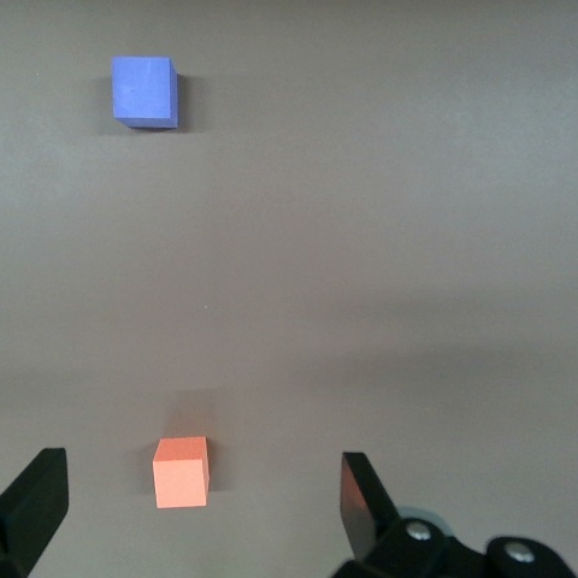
[request] What's the orange block @ <182, 473>'s width? Report lengths in mm.
[reply] 67 millimeters
[request] Which one is less deep in the scene, the purple block @ <146, 92> or the orange block @ <182, 473>?
[reply] the purple block
